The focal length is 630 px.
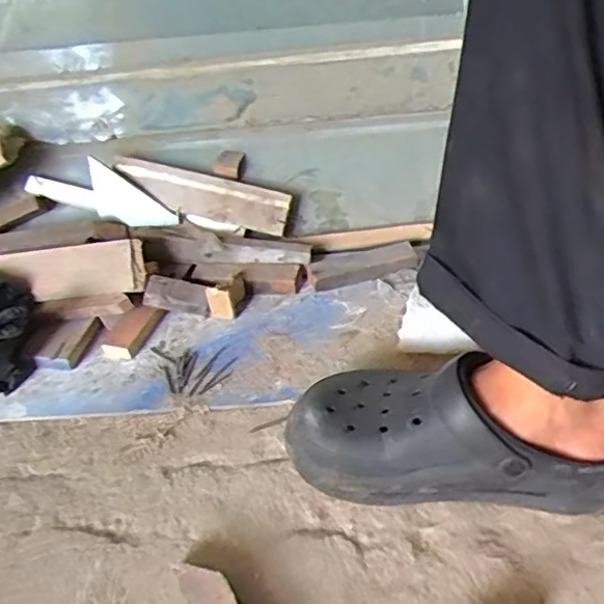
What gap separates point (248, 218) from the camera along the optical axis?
2.440 feet

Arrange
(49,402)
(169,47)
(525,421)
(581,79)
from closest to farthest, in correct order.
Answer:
(581,79) < (525,421) < (49,402) < (169,47)

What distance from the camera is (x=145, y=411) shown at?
0.612m

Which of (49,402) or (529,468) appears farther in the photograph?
(49,402)

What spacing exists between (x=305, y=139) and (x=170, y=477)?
425 millimetres

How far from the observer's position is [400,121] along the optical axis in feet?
2.466

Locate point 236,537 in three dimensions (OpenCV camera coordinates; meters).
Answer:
(-0.054, 0.191, 0.514)

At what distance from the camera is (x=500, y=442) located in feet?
1.507

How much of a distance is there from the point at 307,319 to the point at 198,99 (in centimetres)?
30.3

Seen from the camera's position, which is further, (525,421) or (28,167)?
(28,167)

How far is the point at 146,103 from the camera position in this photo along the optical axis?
75.1 cm

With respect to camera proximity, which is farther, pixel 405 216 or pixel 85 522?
pixel 405 216

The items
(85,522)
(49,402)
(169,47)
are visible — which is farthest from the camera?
(169,47)

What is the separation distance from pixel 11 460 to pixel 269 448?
0.800 feet

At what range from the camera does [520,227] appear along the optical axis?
413mm

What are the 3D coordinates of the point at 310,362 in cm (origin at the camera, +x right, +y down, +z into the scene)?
(0.9, 6.1, 63.6)

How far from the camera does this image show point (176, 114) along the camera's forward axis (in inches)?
29.74

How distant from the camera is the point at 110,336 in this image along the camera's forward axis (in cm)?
67.2

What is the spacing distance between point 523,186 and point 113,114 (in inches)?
21.25

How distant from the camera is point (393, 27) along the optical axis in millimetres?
779

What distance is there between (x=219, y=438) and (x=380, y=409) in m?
0.166

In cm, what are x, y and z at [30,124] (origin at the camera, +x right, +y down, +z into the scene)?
(-33.0, -21.6, 76.7)

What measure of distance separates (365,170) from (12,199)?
1.398 feet
